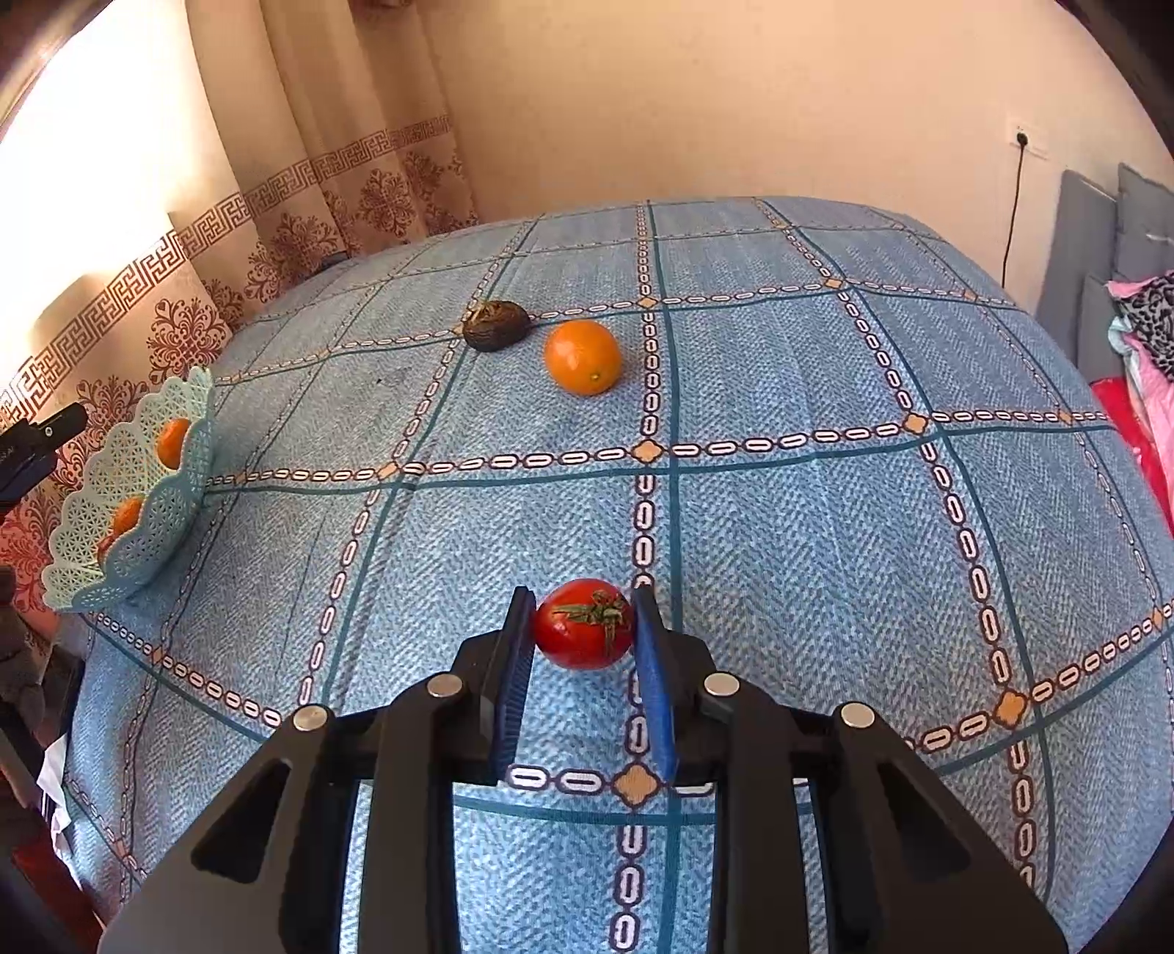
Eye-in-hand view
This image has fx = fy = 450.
(1) A vertical line starts at the photo's centre and slides sideways. To cross the blue checked cloth located at (862, 478) before reaching a side edge, which way should it slide, right or left?
Solution: right
(2) Which image half, right or left, should the arm drop a lid in so it shares a side with the part of the blue checked cloth located at (862, 478)?
Solution: right
